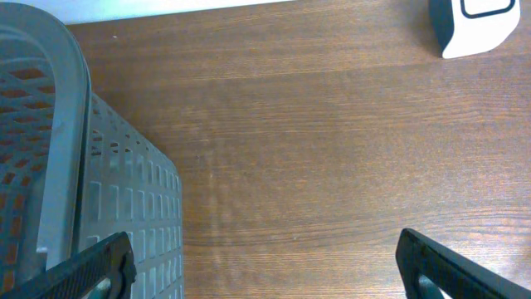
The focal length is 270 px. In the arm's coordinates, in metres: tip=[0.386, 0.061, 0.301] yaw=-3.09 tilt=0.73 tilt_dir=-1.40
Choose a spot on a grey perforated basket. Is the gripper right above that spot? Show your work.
Grey perforated basket: at (50, 166)
Where the gripper would land: (286, 229)
Error right in the image ≈ -0.116 m
Error up in the image ≈ 0.034 m
Image right, in the arm's axes = (cos(yaw), sin(yaw)) = (cos(-3.09), sin(-3.09)) = (-0.999, -0.052)
Image up, in the arm's axes = (-sin(yaw), cos(yaw)) = (0.052, -0.999)
Move = error right * image right + error up * image up = -0.116 * (-0.999, -0.052) + 0.034 * (0.052, -0.999) = (0.118, -0.028) m
Goal = tip + move = (0.386, 0.061) + (0.118, -0.028) = (0.504, 0.033) m
Distance to move = sqrt(0.118^2 + (-0.028)^2) = 0.121 m
Lined up (within 0.02 m)? 0.121 >= 0.02, so no
